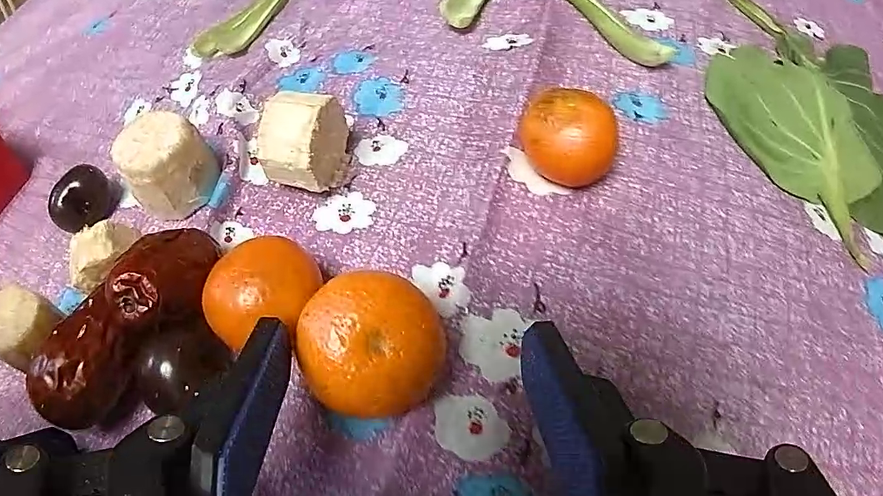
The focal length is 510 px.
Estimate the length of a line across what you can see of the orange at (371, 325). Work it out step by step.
Physical span ≈ 3.6 cm
Endpoints: (371, 270), (371, 418)
Apparent span = 418 - 270 = 148 px
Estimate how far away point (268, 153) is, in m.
0.163
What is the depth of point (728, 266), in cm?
14.1
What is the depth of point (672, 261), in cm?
14.6
